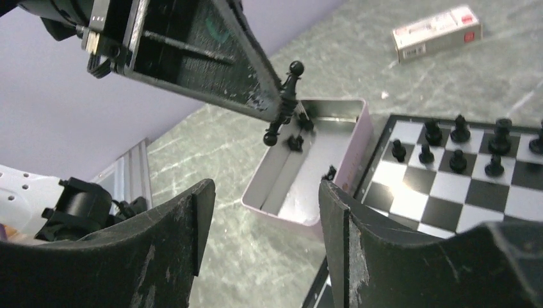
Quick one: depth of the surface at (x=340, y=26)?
Close to 0.607 m.
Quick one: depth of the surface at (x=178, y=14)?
Close to 0.145 m.
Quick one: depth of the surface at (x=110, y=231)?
Close to 0.080 m.
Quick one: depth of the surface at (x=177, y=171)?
Close to 0.550 m.
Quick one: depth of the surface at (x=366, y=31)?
Close to 0.553 m.
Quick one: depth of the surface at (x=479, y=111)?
Close to 0.344 m.
